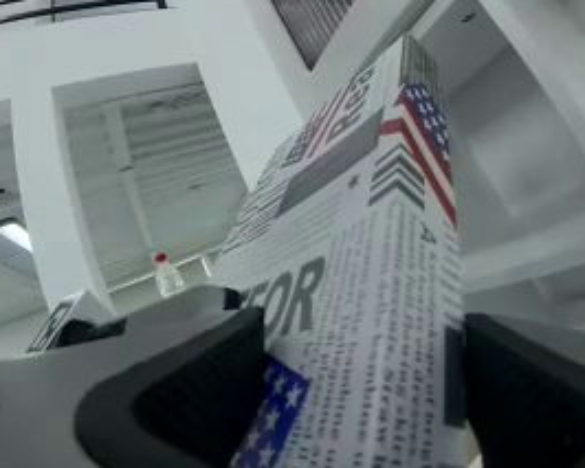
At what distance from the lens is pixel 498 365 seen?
0.069m

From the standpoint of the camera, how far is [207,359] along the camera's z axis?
7.9 centimetres

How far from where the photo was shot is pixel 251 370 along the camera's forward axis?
0.099m

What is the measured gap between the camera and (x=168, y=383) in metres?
0.067

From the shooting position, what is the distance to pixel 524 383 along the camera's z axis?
60mm

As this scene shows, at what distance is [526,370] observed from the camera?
0.059 m

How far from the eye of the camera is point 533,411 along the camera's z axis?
5.9cm
